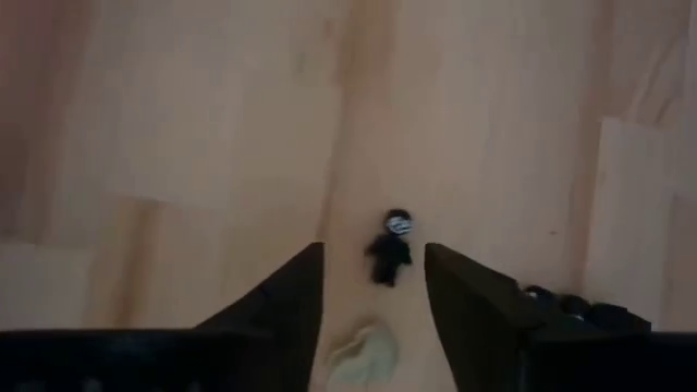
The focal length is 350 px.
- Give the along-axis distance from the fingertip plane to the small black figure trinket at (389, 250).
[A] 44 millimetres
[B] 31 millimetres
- [A] 44 millimetres
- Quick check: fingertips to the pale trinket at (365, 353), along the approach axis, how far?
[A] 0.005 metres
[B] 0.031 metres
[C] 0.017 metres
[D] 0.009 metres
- [B] 0.031 metres
